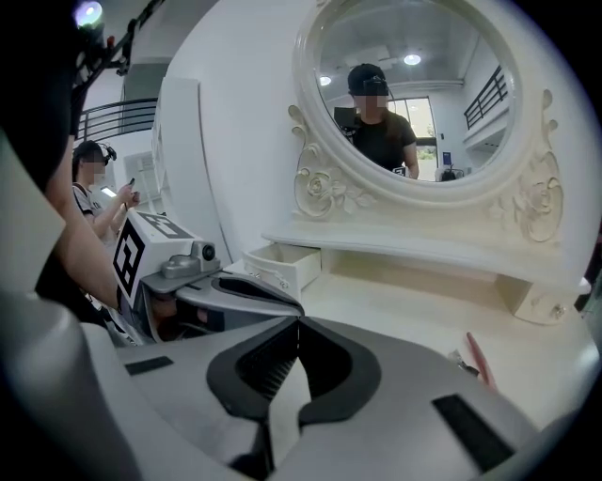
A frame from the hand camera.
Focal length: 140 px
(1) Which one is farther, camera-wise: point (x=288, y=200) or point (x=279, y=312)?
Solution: point (x=288, y=200)
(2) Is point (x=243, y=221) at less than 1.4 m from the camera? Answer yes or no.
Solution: yes
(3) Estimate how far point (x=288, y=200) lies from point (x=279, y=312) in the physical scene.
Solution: approx. 0.418 m
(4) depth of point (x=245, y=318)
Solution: approx. 0.091 m
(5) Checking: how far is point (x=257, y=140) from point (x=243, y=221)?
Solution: approx. 0.381 m
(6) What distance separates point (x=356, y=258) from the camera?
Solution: approx. 0.356 m
